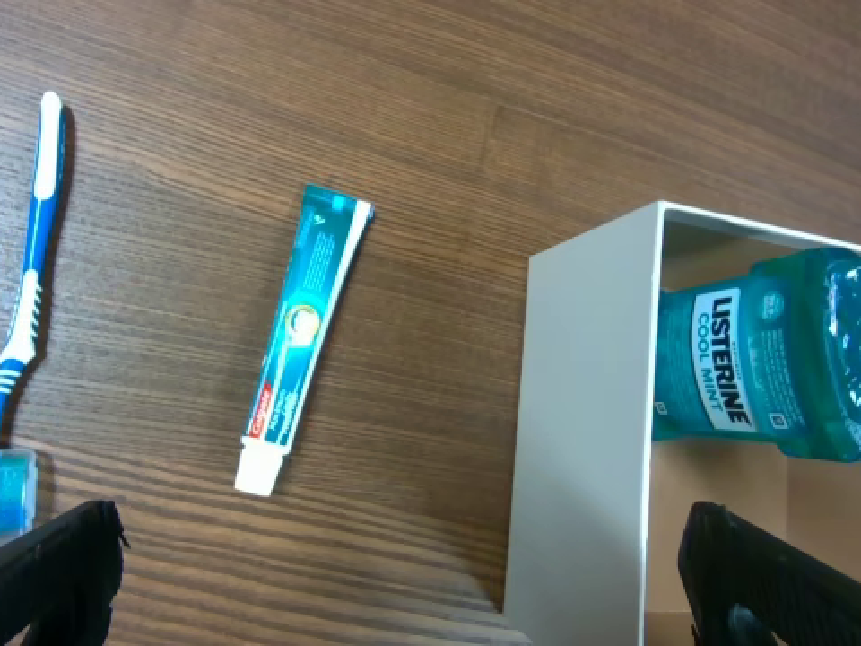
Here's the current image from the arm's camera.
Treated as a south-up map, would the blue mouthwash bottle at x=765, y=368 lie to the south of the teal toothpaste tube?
no

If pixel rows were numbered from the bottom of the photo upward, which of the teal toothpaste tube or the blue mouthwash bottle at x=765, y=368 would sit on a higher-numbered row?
the teal toothpaste tube

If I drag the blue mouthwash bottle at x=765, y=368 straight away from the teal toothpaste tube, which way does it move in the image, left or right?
right

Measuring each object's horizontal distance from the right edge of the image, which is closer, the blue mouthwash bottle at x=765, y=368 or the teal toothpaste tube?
the blue mouthwash bottle

